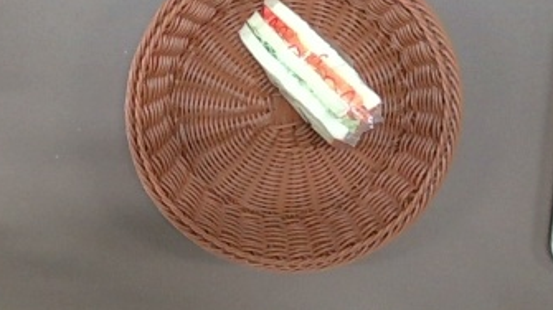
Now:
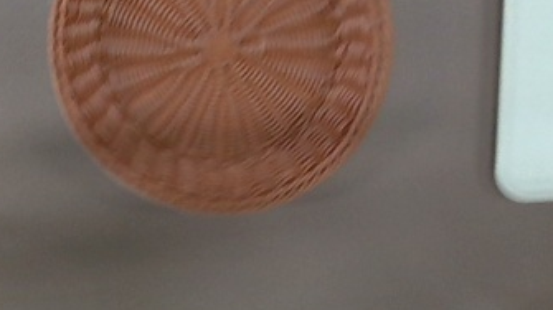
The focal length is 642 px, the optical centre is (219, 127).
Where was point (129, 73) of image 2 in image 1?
[198, 127]
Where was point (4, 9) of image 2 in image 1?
[80, 57]
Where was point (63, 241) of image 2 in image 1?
[118, 286]
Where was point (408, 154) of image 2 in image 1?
[466, 222]
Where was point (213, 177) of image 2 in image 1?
[274, 234]
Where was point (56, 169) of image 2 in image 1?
[118, 214]
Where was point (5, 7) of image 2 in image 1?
[82, 55]
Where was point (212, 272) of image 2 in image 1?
out of view
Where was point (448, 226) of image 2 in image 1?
[500, 296]
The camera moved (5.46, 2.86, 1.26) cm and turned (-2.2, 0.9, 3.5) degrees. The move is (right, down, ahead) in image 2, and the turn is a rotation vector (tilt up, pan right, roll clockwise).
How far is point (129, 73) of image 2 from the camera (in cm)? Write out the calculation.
Same point in image 1: (198, 127)
Lens distortion: small
With the camera's turn undone = (198, 127) rotated by (2.2, -0.9, -3.5) degrees = (187, 104)
Shift in x = 187 − 129 = 58 px
Pixels from centre = 187 − 219 = -32 px
Depth = (focal length × move right − pixels from centre × move ahead) / shift = (642 × 5.46 − (-32) × 1.26) / 58 = (3505.32 − (-40.32)) / 58 = 3545.64 / 58 = 61.1 cm
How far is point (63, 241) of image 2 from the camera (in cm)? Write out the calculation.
Same point in image 1: (118, 286)
Lens distortion: small
With the camera's turn undone = (118, 286) rotated by (2.2, -0.9, -3.5) degrees = (118, 267)
Shift in x = 118 − 63 = 55 px
Pixels from centre = 118 − 219 = -101 px
Depth = (focal length × move right − pixels from centre × move ahead) / shift = (642 × 5.46 − (-101) × 1.26) / 55 = (3505.32 − (-127.26)) / 55 = 3632.58 / 55 = 66.0 cm
